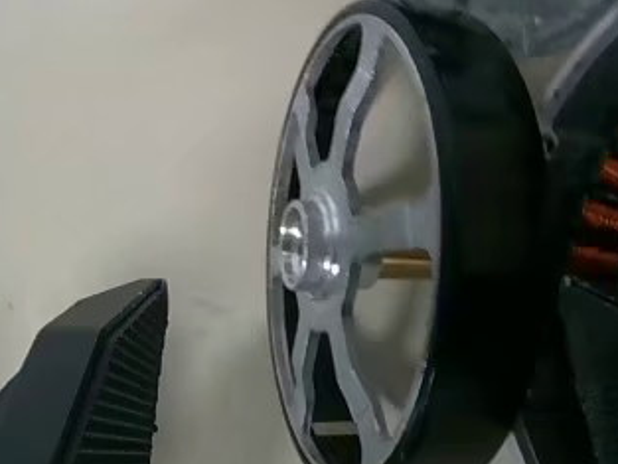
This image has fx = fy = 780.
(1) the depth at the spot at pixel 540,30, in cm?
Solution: about 12.1 centimetres
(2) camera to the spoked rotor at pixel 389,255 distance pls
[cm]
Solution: about 12.8 centimetres
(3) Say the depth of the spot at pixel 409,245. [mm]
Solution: about 126 millimetres
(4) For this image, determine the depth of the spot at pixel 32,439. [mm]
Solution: about 65 millimetres
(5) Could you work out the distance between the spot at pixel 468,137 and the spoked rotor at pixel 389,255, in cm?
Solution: about 3.0 centimetres
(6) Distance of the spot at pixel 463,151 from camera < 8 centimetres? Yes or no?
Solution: no
